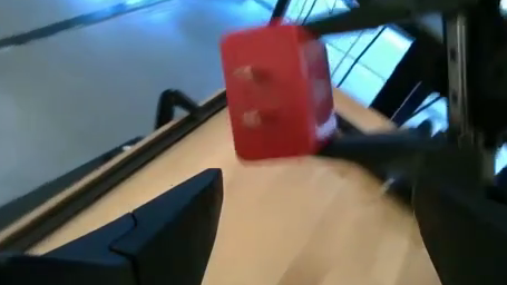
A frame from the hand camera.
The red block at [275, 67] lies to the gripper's left.
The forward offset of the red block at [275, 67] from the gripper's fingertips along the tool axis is 2.0 inches.
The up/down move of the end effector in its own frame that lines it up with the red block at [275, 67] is 1.0 inches up.
